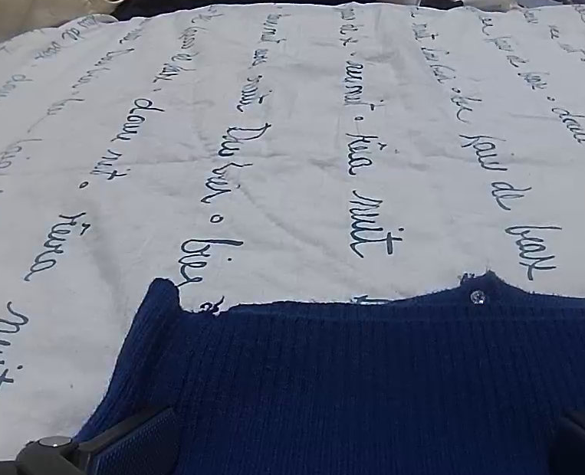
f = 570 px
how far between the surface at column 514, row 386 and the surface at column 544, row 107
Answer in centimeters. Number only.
24.4

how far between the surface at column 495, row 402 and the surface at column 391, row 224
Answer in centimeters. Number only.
10.2

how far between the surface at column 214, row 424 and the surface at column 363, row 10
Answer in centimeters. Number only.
45.5

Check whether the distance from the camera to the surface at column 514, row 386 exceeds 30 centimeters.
No

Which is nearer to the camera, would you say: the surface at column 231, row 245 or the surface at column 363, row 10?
surface at column 231, row 245

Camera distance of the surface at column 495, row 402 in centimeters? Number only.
14.2

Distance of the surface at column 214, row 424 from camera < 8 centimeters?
No

